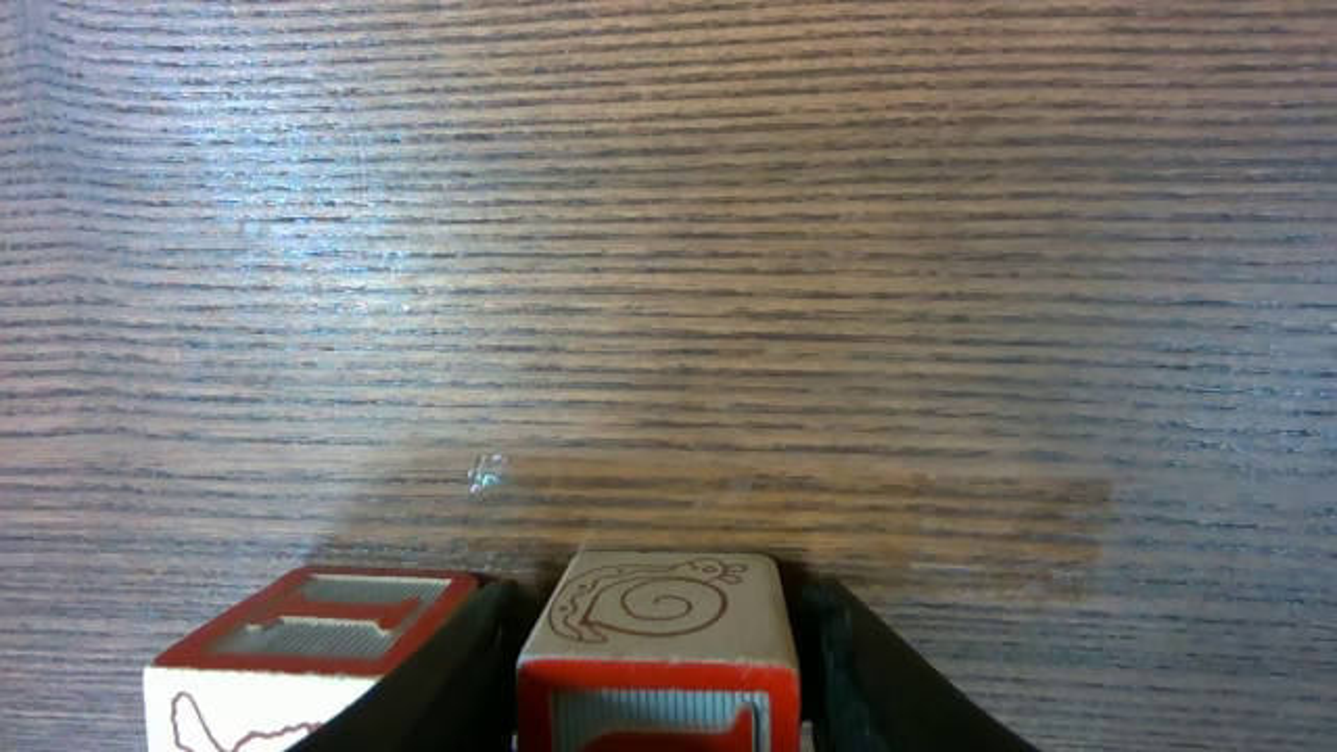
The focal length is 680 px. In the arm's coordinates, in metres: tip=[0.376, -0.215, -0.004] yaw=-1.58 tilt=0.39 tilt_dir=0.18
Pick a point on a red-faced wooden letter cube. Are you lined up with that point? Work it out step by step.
Red-faced wooden letter cube: at (657, 659)
Where the gripper would land: (662, 617)
Offset right in the image ≈ 0.002 m
Offset up in the image ≈ 0.005 m, after correcting for the viewing angle (in raw pixels, the point is below the landing spot)
Image right, in the arm's axes = (cos(yaw), sin(yaw)) = (cos(-1.58), sin(-1.58)) = (-0.009, -1.000)
Image up, in the arm's axes = (-sin(yaw), cos(yaw)) = (1.000, -0.009)
Move = offset right · image right + offset up · image up = 0.002 · (-0.009, -1.000) + 0.005 · (1.000, -0.009) = (0.005, -0.002) m
New position = tip + move = (0.376, -0.215) + (0.005, -0.002) = (0.381, -0.217) m
Distance to move = √(0.005² + (-0.002)²) = 0.005 m
Lined up (within 0.02 m)? 0.005 < 0.02, so yes
